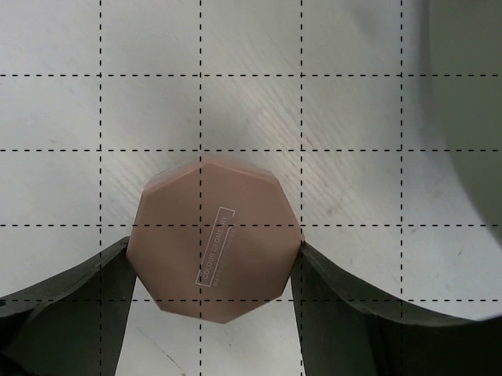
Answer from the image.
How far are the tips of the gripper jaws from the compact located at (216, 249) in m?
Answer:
0.023 meters.
